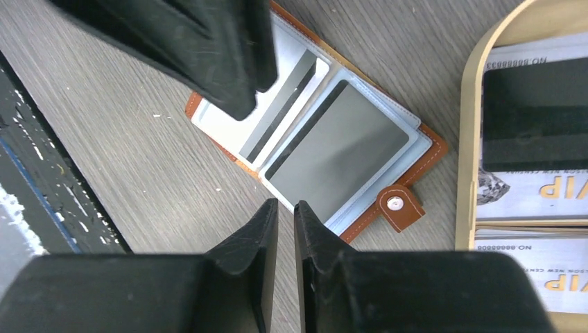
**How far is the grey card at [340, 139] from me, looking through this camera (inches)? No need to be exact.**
Roughly 7 inches

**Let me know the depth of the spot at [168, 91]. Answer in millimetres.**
Roughly 234 millimetres

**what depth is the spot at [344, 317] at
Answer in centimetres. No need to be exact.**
Roughly 4 centimetres

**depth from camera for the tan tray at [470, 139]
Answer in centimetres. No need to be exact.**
Roughly 14 centimetres

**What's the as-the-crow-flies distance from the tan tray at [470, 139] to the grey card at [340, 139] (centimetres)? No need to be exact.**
Roughly 7 centimetres

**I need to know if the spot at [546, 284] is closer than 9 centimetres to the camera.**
Nope

